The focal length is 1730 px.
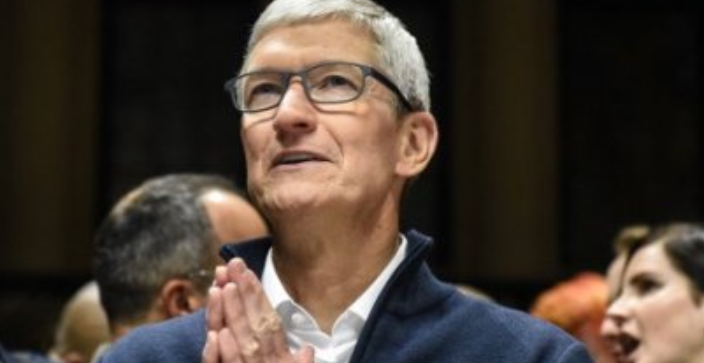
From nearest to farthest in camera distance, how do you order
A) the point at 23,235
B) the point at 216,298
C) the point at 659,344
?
the point at 216,298
the point at 659,344
the point at 23,235

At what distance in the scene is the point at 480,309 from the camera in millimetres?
2370

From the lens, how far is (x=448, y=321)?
2344 millimetres

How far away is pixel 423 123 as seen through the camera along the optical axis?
247 centimetres

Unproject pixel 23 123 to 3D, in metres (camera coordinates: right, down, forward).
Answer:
(-1.57, -0.28, 8.26)

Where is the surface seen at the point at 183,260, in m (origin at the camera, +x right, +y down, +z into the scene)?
(-0.33, 0.16, 3.42)

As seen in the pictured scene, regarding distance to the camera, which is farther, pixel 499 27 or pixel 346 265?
pixel 499 27

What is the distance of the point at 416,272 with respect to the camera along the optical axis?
2404mm

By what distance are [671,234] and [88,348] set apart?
5.45 ft

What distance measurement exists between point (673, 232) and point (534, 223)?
446 cm

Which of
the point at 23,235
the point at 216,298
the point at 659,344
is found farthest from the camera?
the point at 23,235

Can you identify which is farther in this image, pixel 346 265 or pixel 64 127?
pixel 64 127

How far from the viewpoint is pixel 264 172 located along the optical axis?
2369 mm

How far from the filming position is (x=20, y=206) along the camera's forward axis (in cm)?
823

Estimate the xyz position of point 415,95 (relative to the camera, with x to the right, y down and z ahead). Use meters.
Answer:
(0.09, -0.12, 2.46)

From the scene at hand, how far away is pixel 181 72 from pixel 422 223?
143 centimetres

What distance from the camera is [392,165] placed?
7.94ft

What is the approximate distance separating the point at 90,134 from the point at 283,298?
243 inches

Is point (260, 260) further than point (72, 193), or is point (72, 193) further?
point (72, 193)

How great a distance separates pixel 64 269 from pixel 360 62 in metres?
5.96

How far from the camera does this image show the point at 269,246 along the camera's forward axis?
2.48 meters

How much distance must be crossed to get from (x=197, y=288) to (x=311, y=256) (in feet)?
3.56

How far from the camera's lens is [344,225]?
7.72 feet
